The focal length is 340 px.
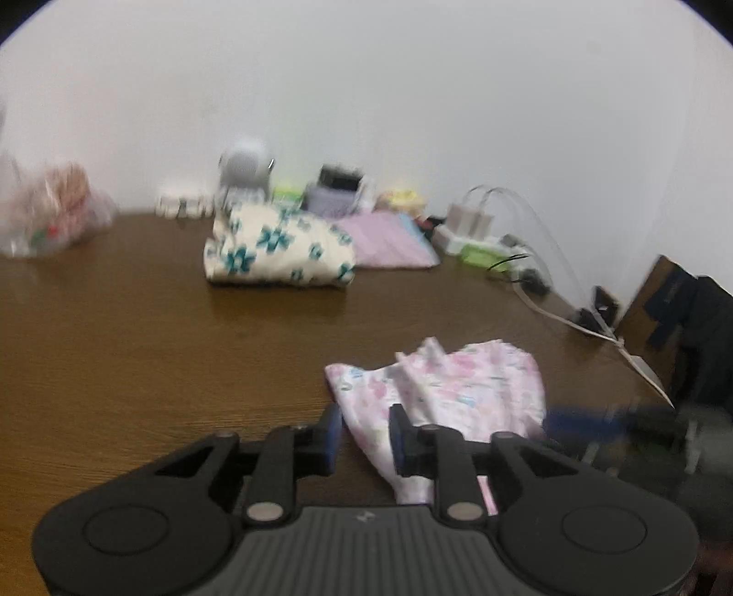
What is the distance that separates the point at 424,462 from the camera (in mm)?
97

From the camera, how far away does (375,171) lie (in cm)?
57.0

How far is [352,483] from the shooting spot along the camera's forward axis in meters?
0.192

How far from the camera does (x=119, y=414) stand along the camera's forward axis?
0.178 m

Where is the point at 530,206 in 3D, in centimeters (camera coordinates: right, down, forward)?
(38.9, -29.8, 70.6)

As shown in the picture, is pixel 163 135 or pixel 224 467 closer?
pixel 224 467

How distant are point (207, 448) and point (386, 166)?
595 mm

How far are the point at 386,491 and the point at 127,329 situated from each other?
244 millimetres

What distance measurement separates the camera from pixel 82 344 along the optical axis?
0.210 metres

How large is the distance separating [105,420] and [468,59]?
0.733 meters

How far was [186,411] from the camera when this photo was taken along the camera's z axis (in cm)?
20.0

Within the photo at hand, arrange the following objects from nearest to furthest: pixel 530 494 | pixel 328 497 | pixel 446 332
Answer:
1. pixel 530 494
2. pixel 328 497
3. pixel 446 332

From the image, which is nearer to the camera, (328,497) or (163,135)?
(328,497)

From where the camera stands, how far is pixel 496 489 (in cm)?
8.3

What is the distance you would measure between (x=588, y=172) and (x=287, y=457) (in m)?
0.964

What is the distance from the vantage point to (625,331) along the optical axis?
76.5 cm

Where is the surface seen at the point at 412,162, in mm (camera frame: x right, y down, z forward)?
(87, -316, 577)

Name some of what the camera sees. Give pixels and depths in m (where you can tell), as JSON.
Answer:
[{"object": "brown desk", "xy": [138, 349], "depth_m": 0.229}, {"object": "pink floral garment", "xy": [449, 394]}, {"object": "folded teal-flowered cloth", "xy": [280, 252], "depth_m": 0.311}]
